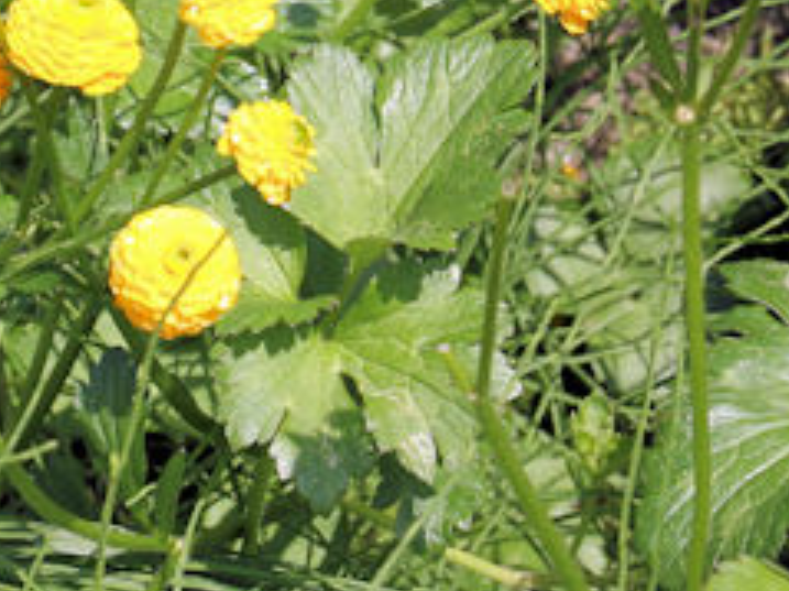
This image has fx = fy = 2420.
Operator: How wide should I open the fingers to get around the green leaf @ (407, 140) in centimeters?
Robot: 5.7
